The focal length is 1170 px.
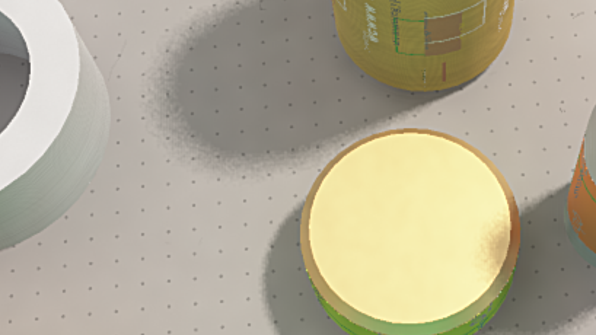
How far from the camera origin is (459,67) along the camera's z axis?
482mm

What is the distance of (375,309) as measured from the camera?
434 millimetres

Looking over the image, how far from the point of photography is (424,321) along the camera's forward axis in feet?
1.410

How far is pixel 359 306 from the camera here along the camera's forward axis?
435 millimetres

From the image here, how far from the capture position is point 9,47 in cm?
52.5

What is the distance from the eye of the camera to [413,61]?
47.4 centimetres

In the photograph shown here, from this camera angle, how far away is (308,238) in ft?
1.470

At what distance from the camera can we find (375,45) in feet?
1.550
